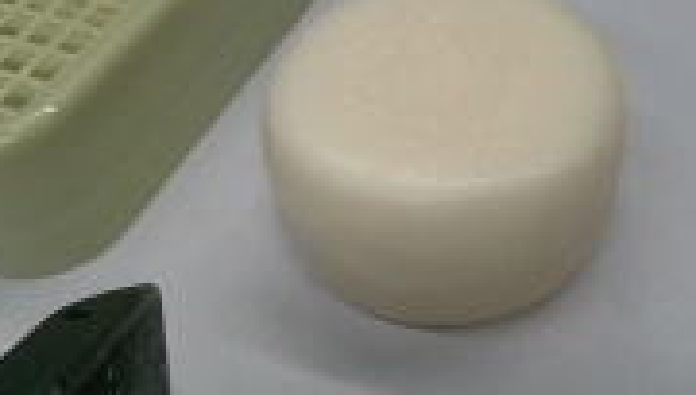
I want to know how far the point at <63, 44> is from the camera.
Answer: 203mm
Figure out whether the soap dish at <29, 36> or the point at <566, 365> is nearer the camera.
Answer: The point at <566, 365>
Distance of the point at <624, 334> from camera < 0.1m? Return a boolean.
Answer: False
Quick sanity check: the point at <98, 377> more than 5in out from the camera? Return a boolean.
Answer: False
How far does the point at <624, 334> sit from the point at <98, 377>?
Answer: 103mm
